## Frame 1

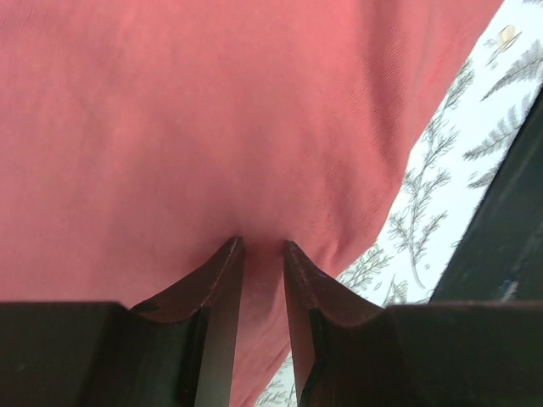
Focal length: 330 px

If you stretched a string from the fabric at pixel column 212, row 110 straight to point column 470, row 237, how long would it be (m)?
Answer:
About 0.169 m.
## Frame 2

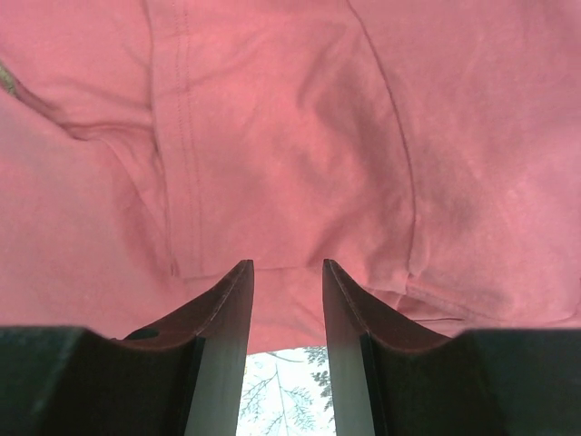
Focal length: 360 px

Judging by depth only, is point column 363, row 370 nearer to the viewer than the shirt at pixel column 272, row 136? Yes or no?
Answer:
Yes
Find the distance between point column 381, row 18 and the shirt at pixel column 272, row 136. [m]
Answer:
I'd say 0.101 m.
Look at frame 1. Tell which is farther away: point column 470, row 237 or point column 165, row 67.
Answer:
It would be point column 470, row 237.
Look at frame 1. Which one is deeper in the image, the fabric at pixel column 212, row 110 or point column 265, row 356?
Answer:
Point column 265, row 356 is more distant.
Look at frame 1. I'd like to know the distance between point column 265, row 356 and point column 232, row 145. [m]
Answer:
Approximately 0.113 m.
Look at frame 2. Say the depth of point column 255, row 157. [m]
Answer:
The camera is 0.239 m from point column 255, row 157.
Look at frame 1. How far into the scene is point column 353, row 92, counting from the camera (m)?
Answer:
Maybe 0.138 m.
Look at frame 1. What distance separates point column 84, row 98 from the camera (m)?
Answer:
Roughly 0.117 m from the viewpoint.
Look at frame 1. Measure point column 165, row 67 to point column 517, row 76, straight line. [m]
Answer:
Roughly 0.164 m.
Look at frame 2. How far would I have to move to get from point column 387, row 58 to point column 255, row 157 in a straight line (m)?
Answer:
Around 0.105 m, point to point.
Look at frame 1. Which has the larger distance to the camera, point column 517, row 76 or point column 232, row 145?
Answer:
It would be point column 517, row 76.
